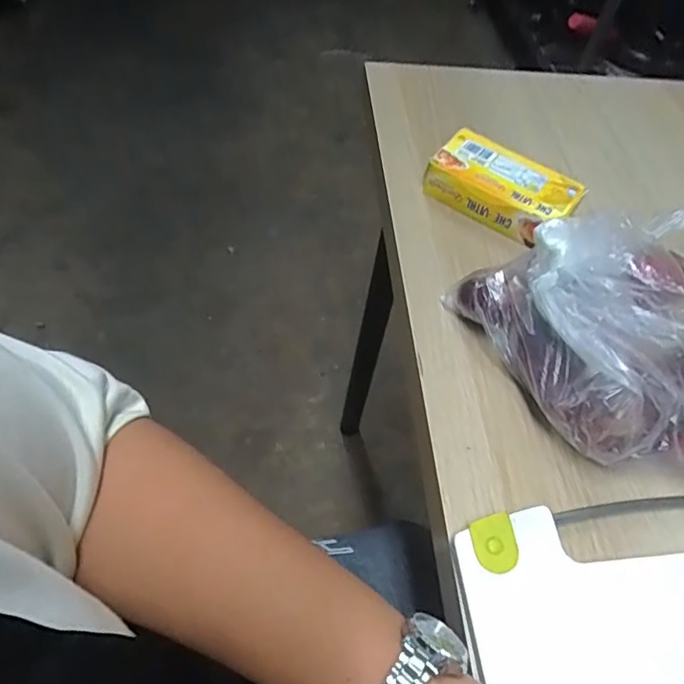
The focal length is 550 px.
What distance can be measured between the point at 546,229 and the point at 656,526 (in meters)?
0.184

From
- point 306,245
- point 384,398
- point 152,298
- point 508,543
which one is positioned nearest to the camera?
point 508,543

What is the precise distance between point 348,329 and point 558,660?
1026mm

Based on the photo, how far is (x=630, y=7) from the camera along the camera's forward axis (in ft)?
4.431

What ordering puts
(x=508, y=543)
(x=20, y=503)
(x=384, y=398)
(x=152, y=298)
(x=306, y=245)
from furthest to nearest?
(x=306, y=245) → (x=152, y=298) → (x=384, y=398) → (x=508, y=543) → (x=20, y=503)

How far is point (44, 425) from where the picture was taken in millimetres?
241

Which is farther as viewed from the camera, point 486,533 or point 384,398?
point 384,398

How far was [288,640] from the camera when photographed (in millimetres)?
231

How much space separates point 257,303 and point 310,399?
311 millimetres

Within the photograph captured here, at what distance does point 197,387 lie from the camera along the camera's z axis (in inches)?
45.90

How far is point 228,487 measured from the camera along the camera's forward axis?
289 millimetres

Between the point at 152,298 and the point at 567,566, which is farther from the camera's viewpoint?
the point at 152,298

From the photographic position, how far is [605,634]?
0.276 meters

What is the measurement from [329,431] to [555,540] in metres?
0.851

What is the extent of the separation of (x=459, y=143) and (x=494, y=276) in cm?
15.3

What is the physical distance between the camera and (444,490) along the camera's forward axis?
0.316 metres

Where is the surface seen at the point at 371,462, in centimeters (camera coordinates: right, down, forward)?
(5.9, 24.1, 109.5)

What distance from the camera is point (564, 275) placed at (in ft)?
1.078

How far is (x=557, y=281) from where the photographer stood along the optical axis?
33.2 centimetres

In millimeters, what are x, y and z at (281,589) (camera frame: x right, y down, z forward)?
(-27, 110, 245)

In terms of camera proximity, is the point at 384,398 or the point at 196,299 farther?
the point at 196,299

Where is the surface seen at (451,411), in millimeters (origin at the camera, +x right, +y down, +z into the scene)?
(69, 44, 346)

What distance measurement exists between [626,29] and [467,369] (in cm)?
145.9
